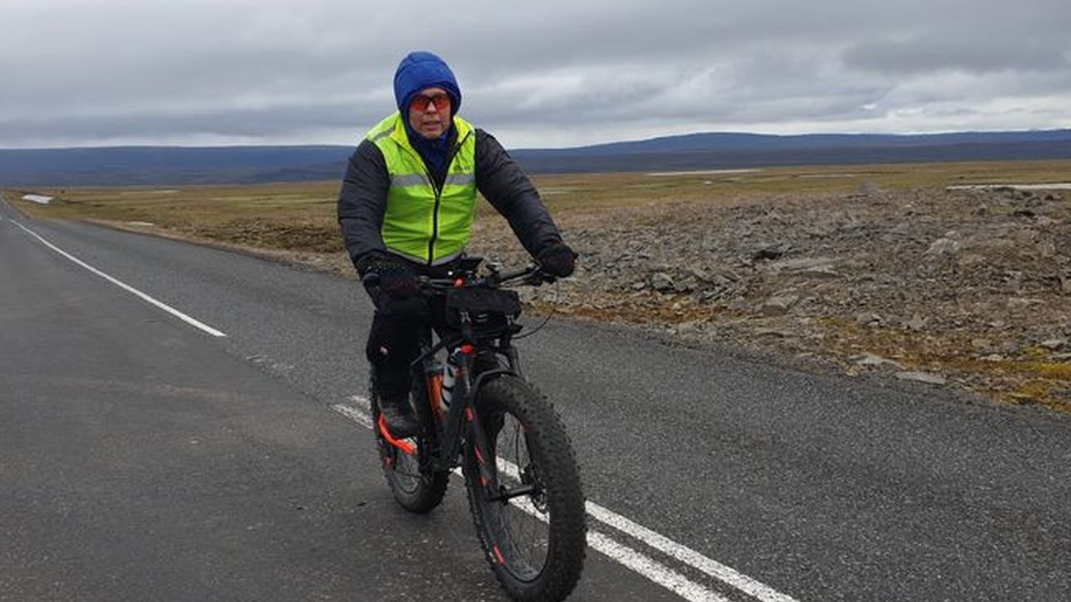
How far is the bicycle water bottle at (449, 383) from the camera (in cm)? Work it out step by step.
Edge pixels: (449, 356), (448, 409)
Real size: about 26.5 cm
Size in pixels = sqrt((449 - 448)^2 + (409 - 356)^2) = 53 px
Focal length: about 890 px
Depth = focal length * real size / size in pixels = 890 * 26.5 / 53 = 445.0 cm
